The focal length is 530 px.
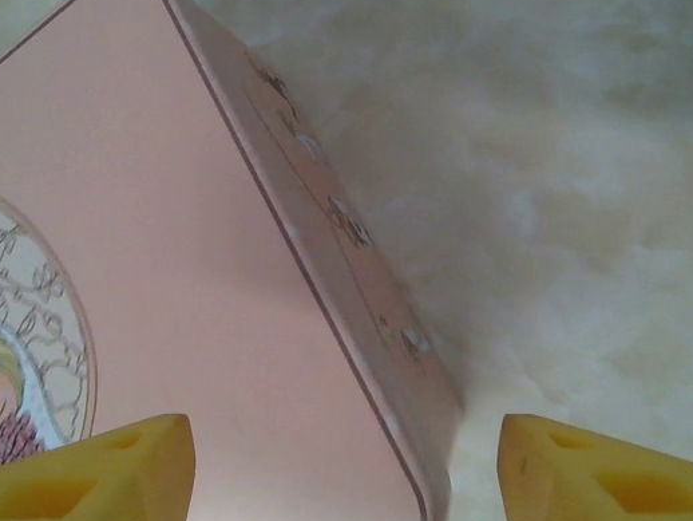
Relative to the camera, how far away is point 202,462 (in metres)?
0.136

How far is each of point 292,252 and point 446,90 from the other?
111 mm

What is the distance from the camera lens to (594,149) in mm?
188

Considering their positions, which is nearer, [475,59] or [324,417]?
[324,417]

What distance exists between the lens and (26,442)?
0.153 meters

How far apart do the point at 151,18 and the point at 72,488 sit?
0.120 metres

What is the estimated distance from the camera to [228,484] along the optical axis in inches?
5.28

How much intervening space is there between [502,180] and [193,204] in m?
0.117

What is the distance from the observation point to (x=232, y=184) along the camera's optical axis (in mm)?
134

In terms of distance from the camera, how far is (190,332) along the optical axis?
0.450ft

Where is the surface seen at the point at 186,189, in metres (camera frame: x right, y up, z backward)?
(-0.042, 0.019, -0.137)

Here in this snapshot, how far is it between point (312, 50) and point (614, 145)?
0.124m

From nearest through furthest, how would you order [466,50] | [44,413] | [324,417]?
1. [324,417]
2. [44,413]
3. [466,50]

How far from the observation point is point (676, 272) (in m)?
0.181

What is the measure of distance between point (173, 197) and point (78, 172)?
0.033m

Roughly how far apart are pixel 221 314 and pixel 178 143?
4.6 centimetres

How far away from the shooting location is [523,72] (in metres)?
0.195

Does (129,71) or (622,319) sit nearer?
(129,71)

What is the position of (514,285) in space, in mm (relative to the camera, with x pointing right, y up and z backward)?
(62, -9, -196)

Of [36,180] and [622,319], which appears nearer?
[36,180]

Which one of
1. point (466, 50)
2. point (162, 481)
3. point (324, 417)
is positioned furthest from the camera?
point (466, 50)

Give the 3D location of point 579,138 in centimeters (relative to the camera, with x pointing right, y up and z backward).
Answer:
(8.5, 4.4, -18.9)

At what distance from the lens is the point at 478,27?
0.199 m
